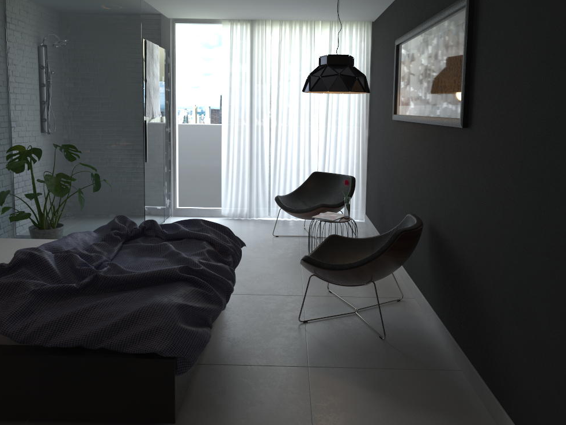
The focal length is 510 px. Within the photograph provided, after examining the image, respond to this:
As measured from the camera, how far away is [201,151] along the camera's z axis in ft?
21.4

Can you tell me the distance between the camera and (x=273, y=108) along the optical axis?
248 inches

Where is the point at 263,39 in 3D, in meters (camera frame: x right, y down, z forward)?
(-0.24, -2.12, 6.10)

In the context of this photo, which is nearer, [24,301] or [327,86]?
[24,301]

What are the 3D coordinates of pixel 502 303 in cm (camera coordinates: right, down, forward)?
(101, 41, 237)

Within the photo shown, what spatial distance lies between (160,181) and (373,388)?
4061 millimetres

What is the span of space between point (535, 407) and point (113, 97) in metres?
4.58

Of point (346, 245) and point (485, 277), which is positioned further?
point (346, 245)

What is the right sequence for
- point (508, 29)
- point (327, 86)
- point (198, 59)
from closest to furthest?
point (508, 29), point (327, 86), point (198, 59)

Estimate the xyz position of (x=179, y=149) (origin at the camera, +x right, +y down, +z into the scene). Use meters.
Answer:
(-1.34, -0.82, 6.53)

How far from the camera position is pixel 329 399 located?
2.61 m

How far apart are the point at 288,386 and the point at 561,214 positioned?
158 centimetres

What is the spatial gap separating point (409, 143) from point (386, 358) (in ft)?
6.09

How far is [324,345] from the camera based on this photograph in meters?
3.17

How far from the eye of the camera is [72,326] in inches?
92.4

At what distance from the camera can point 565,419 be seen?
1859mm

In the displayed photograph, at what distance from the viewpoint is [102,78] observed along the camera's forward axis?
16.9 feet

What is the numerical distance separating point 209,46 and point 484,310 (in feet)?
16.0

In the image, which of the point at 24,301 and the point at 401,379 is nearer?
the point at 24,301

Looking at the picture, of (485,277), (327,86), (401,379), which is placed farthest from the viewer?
(327,86)

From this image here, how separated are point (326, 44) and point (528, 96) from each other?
438 cm

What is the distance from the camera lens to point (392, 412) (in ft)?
8.23

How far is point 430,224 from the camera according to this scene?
355 cm
